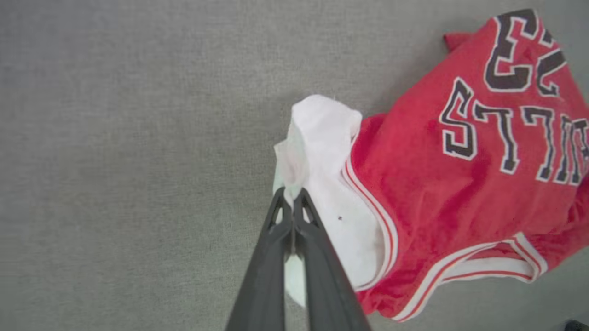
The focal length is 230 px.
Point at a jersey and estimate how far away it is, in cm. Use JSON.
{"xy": [467, 167], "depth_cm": 16.3}
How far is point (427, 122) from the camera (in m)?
0.173
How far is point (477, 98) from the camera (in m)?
0.175
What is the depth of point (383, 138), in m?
0.165
